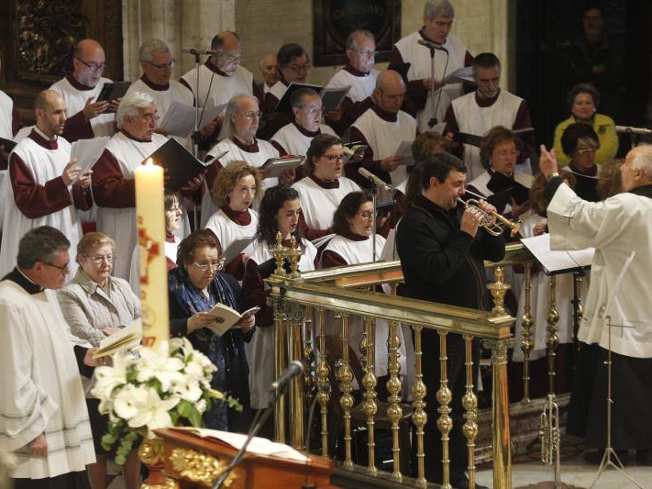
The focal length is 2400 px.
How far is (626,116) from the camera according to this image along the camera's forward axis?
78.5 ft

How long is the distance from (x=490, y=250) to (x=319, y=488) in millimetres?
5702

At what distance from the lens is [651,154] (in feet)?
45.1

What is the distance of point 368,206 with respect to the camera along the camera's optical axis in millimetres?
15290

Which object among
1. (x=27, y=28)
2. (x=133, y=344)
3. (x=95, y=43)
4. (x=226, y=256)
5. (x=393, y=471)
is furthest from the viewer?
(x=27, y=28)

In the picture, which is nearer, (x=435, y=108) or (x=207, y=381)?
(x=207, y=381)

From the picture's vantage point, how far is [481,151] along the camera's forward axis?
1782 cm

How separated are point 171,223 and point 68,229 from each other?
2.77m

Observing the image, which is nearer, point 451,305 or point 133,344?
point 133,344

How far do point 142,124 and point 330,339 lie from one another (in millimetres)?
4411

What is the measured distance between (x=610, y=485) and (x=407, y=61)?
29.0 ft

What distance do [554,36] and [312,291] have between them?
42.6 feet

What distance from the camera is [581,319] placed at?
14145mm

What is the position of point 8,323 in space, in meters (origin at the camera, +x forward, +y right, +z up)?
(9.81, -1.30, -0.32)

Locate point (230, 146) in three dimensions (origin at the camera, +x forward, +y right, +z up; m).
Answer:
(18.04, -0.72, 0.74)

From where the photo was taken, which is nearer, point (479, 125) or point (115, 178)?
point (115, 178)

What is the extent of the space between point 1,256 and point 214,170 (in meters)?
1.67

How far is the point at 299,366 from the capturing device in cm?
628

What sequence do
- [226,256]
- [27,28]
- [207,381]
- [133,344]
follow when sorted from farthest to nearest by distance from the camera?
[27,28] → [226,256] → [133,344] → [207,381]

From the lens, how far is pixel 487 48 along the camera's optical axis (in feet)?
75.5

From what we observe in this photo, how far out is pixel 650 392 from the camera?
546 inches

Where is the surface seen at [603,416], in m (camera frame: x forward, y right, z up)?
(13.82, 1.60, -0.99)

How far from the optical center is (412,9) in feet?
79.1
